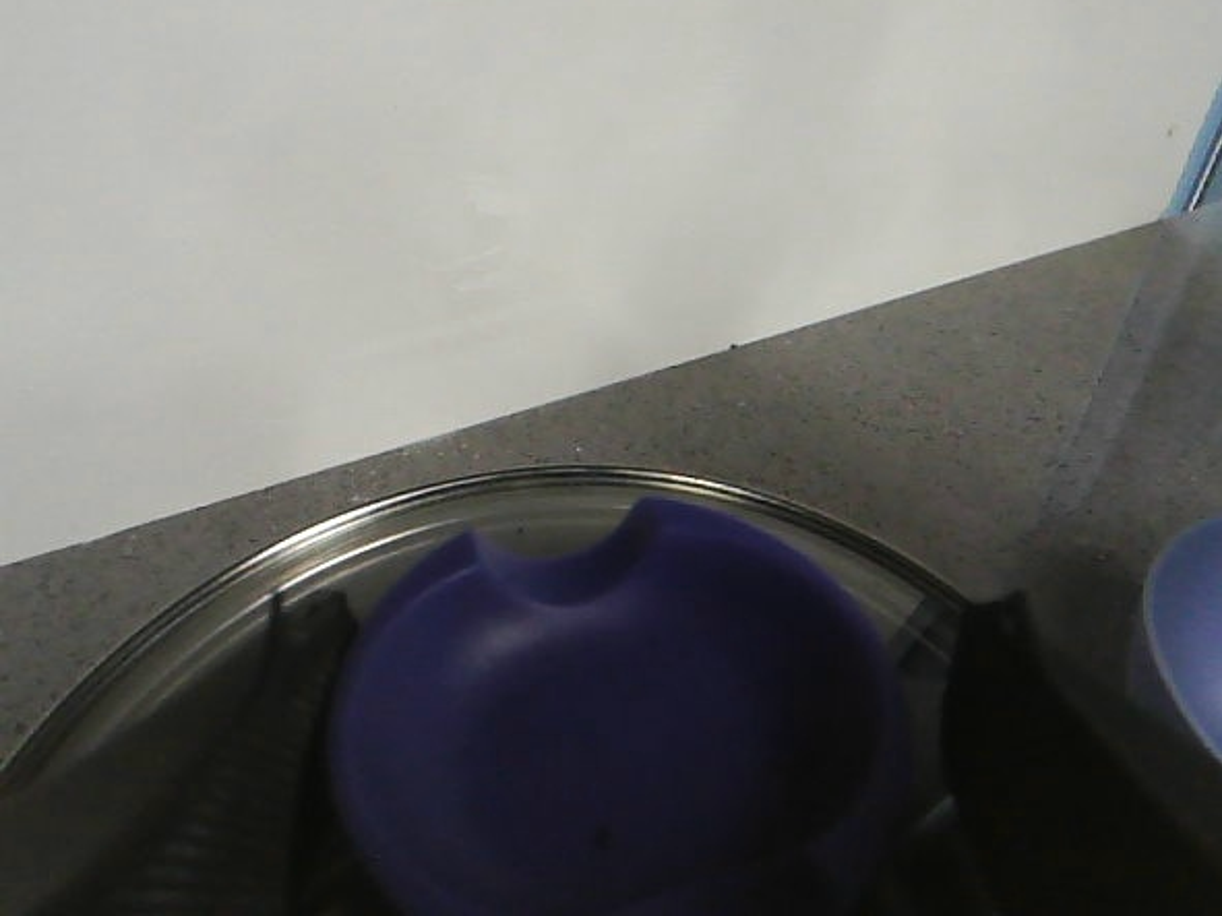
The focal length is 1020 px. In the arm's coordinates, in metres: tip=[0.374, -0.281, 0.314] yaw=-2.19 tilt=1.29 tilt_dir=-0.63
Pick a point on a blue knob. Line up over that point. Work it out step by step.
Blue knob: pixel (623, 733)
Going straight down, the gripper lands at: (659, 668)
Offset right in the picture ≈ -0.004 m
Offset up in the picture ≈ -0.012 m
Picture right, in the arm's axes = (cos(yaw), sin(yaw)) = (cos(-2.19), sin(-2.19)) = (-0.580, -0.814)
Picture up, in the arm's axes = (-sin(yaw), cos(yaw)) = (0.814, -0.580)
Move = offset right · picture right + offset up · picture up = -0.004 · (-0.580, -0.814) + (-0.012) · (0.814, -0.580) = (-0.007, 0.010) m
New position = tip + move = (0.374, -0.281) + (-0.007, 0.010) = (0.367, -0.271) m
Distance to move = √((-0.007)² + 0.010²) = 0.012 m
Lined up before the move (within 0.02 m)? 0.012 < 0.02, so yes
